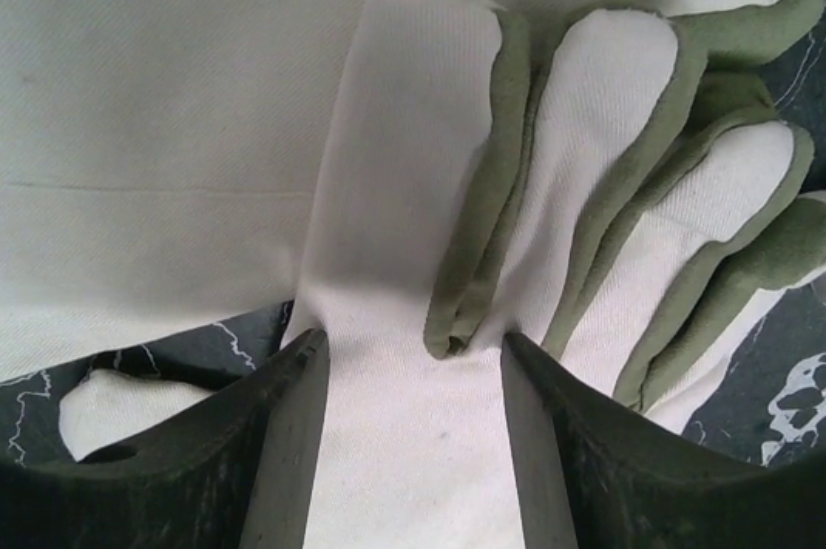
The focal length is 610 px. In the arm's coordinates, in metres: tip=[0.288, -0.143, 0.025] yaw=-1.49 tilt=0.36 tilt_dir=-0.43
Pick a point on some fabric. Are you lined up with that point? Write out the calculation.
Fabric: at (142, 48)
Where the gripper would land: (413, 342)
Error right in the picture ≈ -0.048 m
Error up in the picture ≈ 0.072 m
Picture right, in the arm's axes = (cos(yaw), sin(yaw)) = (cos(-1.49), sin(-1.49)) = (0.081, -0.997)
Picture up, in the arm's axes = (-sin(yaw), cos(yaw)) = (0.997, 0.081)
Move = error right × picture right + error up × picture up = -0.048 × (0.081, -0.997) + 0.072 × (0.997, 0.081) = (0.068, 0.054) m
Target = tip + move = (0.288, -0.143) + (0.068, 0.054) = (0.356, -0.089) m
Distance to move = √(0.068² + 0.054²) = 0.087 m
Lined up (within 0.02 m)? 0.087 ≥ 0.02, so no
